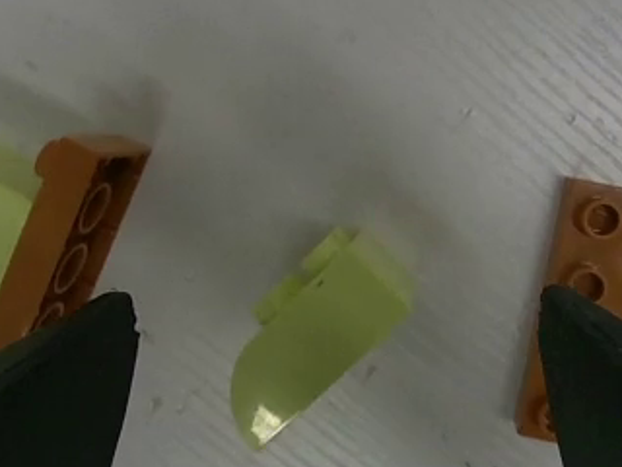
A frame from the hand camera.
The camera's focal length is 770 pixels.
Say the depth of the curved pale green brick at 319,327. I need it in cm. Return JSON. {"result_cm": 16.4}
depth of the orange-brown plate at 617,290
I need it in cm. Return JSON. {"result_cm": 17.5}
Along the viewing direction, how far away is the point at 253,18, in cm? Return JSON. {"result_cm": 18.8}
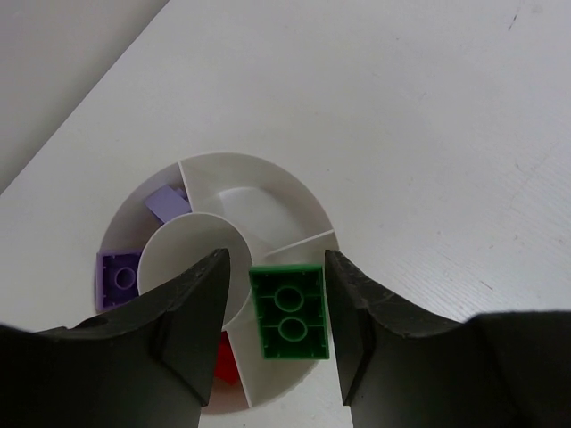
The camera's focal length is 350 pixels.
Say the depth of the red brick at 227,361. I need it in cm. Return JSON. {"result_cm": 20.1}
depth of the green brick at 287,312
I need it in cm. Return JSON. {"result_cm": 14.7}
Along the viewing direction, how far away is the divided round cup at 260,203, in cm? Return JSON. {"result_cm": 28.2}
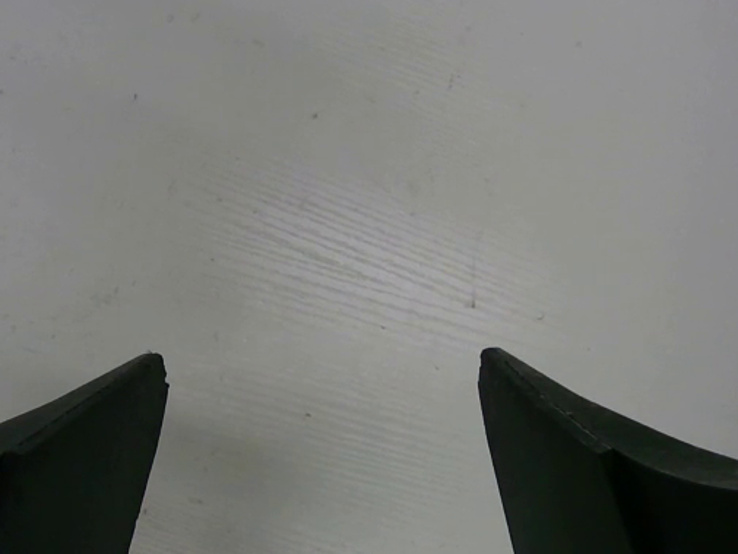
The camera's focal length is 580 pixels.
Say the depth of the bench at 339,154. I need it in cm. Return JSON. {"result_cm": 29.1}
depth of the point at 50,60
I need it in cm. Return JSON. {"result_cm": 26.8}
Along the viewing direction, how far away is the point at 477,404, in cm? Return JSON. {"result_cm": 29.0}
